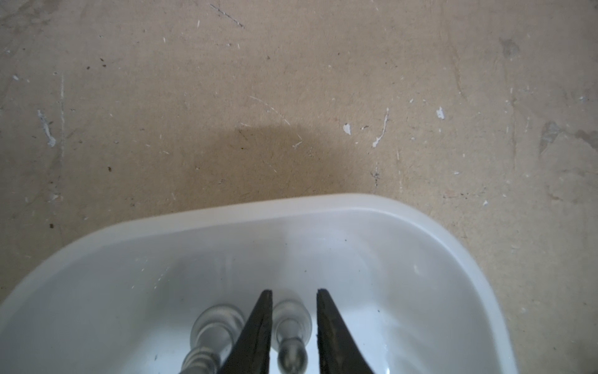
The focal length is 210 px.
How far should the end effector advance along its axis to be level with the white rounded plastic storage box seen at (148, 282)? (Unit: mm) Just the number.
16
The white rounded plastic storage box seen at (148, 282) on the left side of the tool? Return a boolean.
True
